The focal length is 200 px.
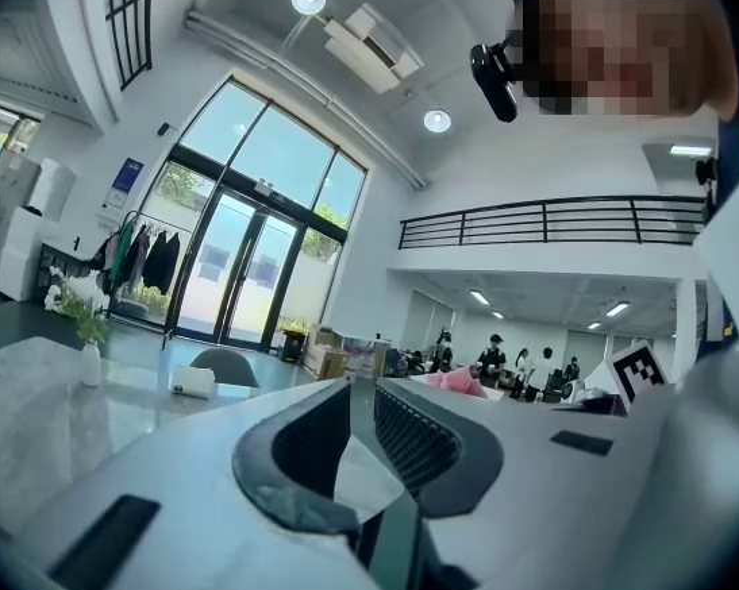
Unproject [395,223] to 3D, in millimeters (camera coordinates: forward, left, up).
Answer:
(4689, -626, 1719)

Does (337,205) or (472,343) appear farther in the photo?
(472,343)

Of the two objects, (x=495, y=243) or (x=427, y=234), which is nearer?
(x=495, y=243)

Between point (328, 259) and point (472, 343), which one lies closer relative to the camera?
point (328, 259)

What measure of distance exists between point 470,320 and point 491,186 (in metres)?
3.855

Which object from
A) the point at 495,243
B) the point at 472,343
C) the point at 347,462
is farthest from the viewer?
the point at 472,343

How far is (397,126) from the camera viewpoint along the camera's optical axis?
13.201 feet

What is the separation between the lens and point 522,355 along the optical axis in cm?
411.5

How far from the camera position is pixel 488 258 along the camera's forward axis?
3.142m

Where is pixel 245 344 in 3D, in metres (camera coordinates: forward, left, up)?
(3.140, 2.124, -0.892)

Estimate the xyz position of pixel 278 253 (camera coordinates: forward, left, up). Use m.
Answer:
(3.376, 1.611, 0.735)

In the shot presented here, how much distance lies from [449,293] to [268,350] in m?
4.662

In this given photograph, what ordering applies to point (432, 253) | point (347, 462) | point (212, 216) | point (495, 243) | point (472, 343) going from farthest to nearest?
point (472, 343), point (432, 253), point (495, 243), point (212, 216), point (347, 462)

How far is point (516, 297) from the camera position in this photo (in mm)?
4136

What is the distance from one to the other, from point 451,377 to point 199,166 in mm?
3862

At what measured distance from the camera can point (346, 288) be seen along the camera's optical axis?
3957 mm

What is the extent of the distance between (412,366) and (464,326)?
7.704 feet

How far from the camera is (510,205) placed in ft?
9.646

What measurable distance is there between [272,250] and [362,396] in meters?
2.811

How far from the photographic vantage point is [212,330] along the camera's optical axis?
2752mm

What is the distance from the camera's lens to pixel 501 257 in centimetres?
297.1

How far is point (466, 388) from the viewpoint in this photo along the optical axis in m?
0.186

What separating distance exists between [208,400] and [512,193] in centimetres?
445.8
